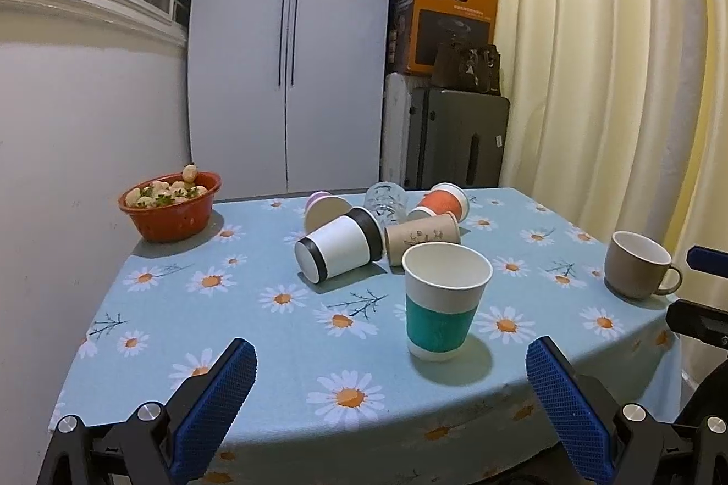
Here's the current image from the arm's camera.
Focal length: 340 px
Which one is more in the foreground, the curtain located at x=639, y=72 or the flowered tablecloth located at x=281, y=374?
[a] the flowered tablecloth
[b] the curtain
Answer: a
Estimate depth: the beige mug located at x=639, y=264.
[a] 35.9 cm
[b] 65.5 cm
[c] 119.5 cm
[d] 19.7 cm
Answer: a
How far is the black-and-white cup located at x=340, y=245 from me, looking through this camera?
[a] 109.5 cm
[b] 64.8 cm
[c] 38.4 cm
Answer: c
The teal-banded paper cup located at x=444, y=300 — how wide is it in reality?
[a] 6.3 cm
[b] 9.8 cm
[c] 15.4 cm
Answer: a
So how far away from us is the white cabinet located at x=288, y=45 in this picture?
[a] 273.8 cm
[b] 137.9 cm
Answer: b
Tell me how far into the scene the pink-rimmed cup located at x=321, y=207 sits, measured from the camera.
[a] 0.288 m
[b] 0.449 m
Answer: b
